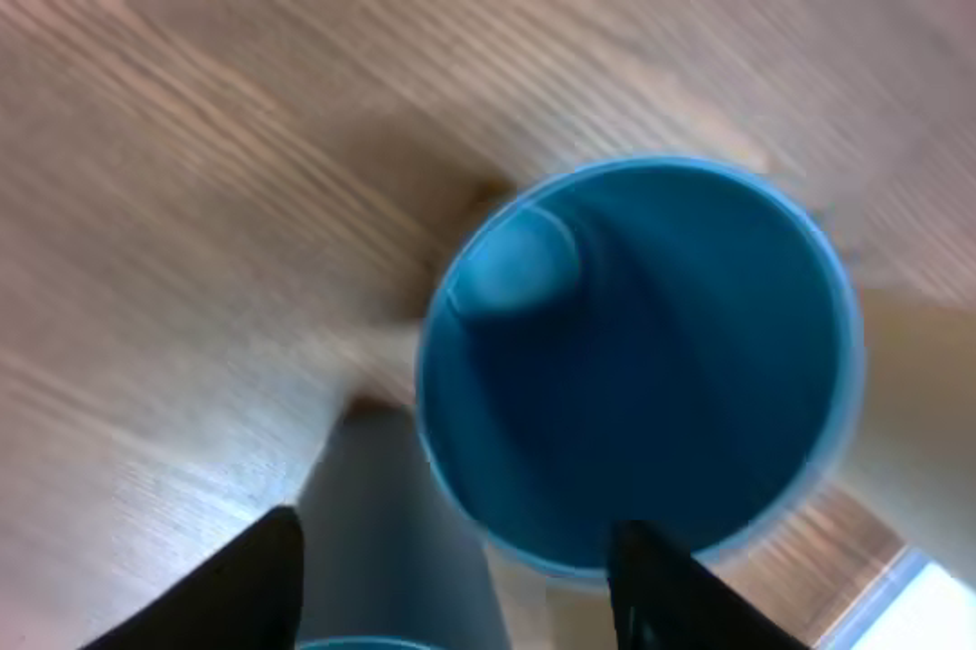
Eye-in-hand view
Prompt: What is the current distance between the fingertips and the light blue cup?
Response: 10.6 cm

